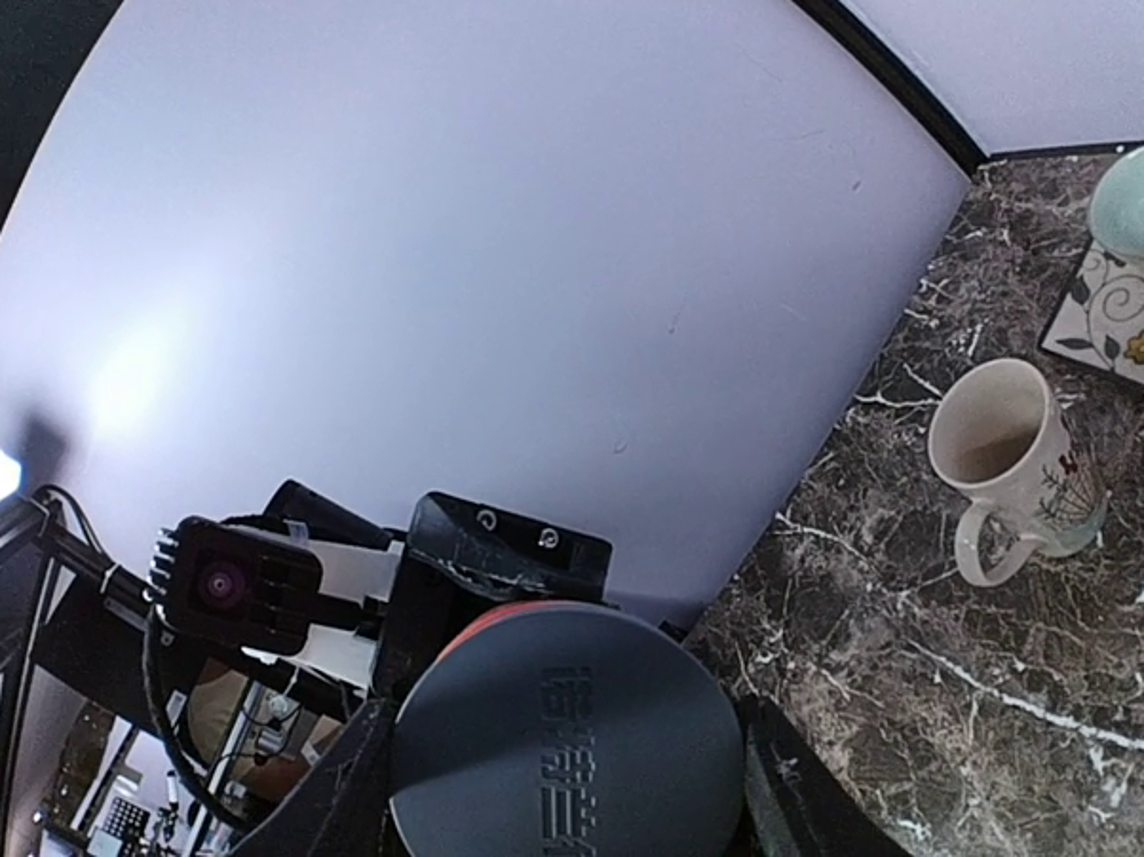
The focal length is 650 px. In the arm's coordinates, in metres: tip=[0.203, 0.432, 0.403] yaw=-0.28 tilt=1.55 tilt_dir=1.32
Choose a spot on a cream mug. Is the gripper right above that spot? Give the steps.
Cream mug: pixel (1006, 449)
Where the gripper would land: (565, 732)
Error right in the image ≈ 0.086 m
Error up in the image ≈ 0.261 m
Image right, in the arm's axes = (cos(yaw), sin(yaw)) = (cos(-0.28), sin(-0.28)) = (0.961, -0.276)
Image up, in the arm's axes = (-sin(yaw), cos(yaw)) = (0.276, 0.961)
Move = error right × image right + error up × image up = 0.086 × (0.961, -0.276) + 0.261 × (0.276, 0.961) = (0.155, 0.227) m
New position = tip + move = (0.203, 0.432) + (0.155, 0.227) = (0.358, 0.659) m
Length of the move = √(0.155² + 0.227²) = 0.275 m
Lined up (within 0.02 m)? 0.275 ≥ 0.02, so no
